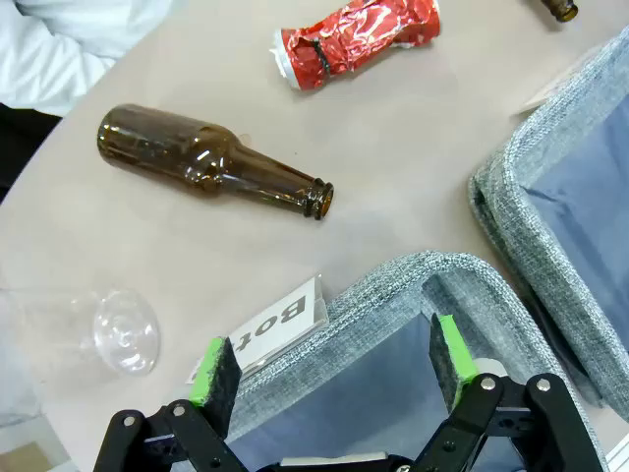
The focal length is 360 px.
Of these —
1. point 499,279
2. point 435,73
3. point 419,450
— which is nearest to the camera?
point 499,279

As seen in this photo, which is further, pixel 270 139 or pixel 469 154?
pixel 270 139

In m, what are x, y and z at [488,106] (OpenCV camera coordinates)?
(0.136, -0.105, 0.241)

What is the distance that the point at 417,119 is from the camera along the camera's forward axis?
250mm

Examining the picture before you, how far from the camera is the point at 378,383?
0.762ft

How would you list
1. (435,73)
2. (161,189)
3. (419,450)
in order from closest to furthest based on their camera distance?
(419,450)
(435,73)
(161,189)

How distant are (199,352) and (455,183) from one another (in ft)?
0.765

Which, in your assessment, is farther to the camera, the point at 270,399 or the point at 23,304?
the point at 23,304

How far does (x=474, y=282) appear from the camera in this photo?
0.170 m

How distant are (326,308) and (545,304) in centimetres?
13.1

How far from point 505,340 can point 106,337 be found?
315 mm

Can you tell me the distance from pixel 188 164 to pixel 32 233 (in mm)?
246

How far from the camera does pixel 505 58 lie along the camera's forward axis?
242mm

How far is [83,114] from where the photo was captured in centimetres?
31.0

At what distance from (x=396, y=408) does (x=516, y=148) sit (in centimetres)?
18.5

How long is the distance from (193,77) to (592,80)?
31.4 centimetres

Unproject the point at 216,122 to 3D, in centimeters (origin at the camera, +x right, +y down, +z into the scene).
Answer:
(-8.1, -9.8, 27.7)

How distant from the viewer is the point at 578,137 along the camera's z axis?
0.217 meters

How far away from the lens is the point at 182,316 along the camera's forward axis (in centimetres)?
26.7

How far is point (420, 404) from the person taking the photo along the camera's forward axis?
226mm

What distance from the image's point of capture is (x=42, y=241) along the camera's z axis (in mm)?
305

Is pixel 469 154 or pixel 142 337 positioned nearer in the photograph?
pixel 469 154

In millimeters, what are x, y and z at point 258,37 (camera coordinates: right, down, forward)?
(-50, -181, 280)
